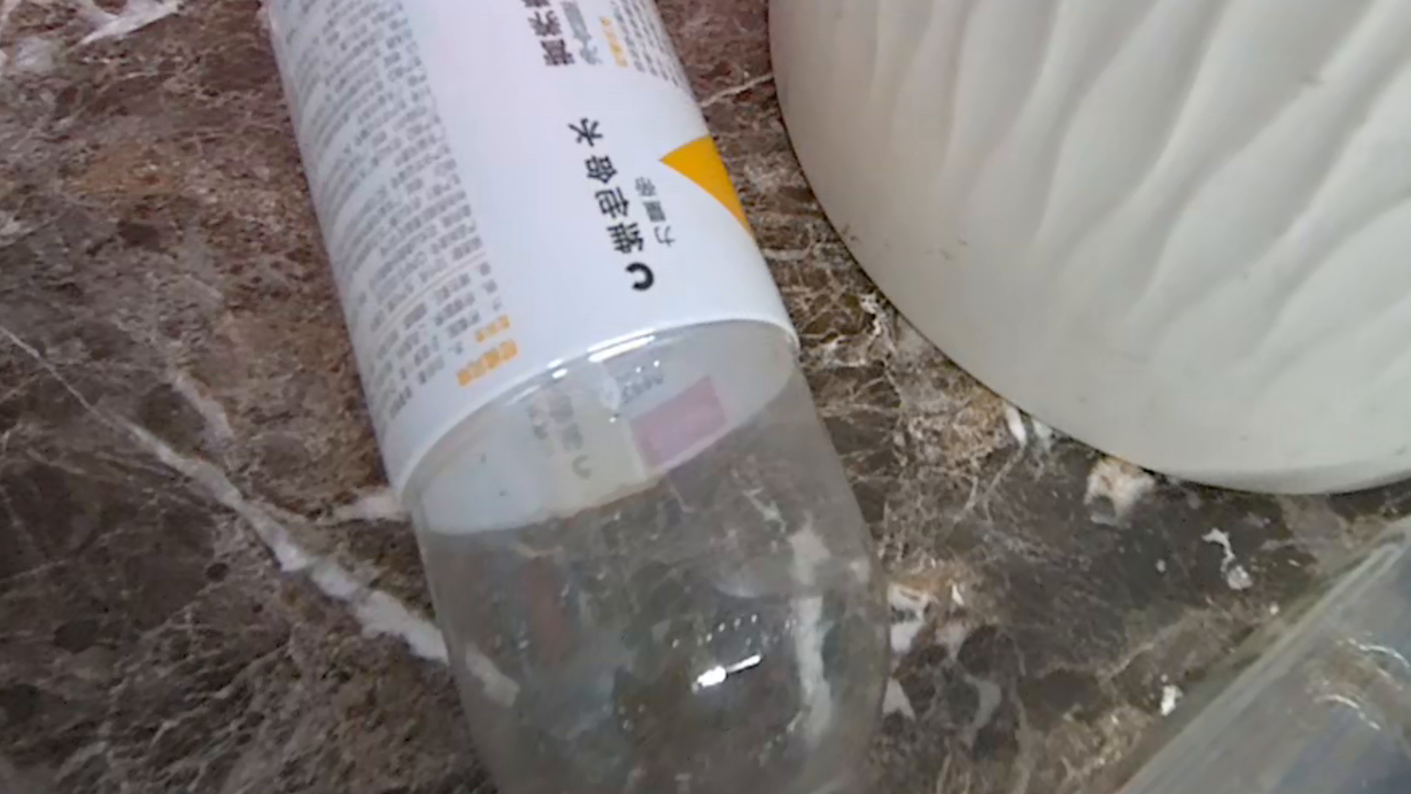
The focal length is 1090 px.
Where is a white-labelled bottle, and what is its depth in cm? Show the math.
Pixel: (619, 480)
Endpoints: (409, 518), (806, 390)
Size in the image = sqrt((806 - 409)^2 + (518 - 390)^2) = 417 px
Actual size ≈ 5.9 cm
Distance from the camera = focal length * actual size / size in the image = 1090 * 5.9 / 417 = 15.4 cm
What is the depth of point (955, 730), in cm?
19.8
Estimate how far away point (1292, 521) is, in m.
0.23
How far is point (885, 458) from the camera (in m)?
0.22
